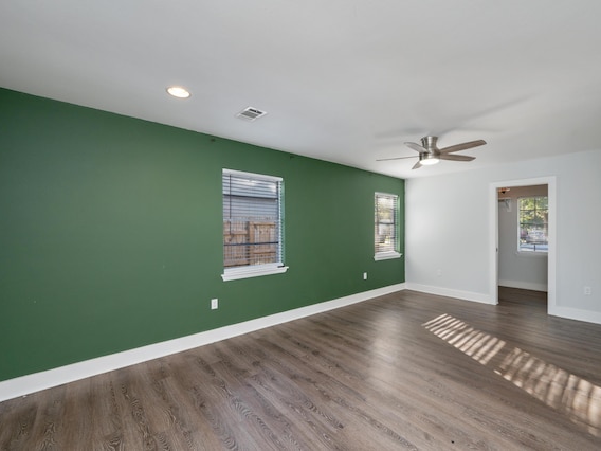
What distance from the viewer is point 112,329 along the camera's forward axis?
287 cm

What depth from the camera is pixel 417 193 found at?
6.01 m

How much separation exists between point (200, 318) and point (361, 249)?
305cm

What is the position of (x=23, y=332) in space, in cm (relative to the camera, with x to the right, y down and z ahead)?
(-232, 90, 251)

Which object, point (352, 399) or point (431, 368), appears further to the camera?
point (431, 368)

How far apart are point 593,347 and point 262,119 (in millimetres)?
4473

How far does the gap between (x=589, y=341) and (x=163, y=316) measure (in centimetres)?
497

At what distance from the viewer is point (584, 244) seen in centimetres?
392

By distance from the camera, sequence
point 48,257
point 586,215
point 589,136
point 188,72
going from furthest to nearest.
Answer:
point 586,215 > point 589,136 > point 48,257 > point 188,72

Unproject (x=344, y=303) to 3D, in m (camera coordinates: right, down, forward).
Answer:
(0.79, 1.37, 4.93)

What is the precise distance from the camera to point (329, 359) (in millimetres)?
2952

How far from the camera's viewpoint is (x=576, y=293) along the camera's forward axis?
400 centimetres

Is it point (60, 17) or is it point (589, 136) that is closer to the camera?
point (60, 17)

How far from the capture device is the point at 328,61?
1930 mm

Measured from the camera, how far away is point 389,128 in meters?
3.14

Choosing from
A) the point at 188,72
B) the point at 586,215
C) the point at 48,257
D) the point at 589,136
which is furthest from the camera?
the point at 586,215

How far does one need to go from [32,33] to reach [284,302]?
11.6ft

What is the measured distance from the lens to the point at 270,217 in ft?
13.5

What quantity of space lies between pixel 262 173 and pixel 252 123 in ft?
3.13

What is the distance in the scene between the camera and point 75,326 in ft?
8.87

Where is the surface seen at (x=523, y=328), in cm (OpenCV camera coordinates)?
(304, 140, 369)

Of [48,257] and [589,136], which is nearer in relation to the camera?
[48,257]

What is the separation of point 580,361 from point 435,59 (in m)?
3.30
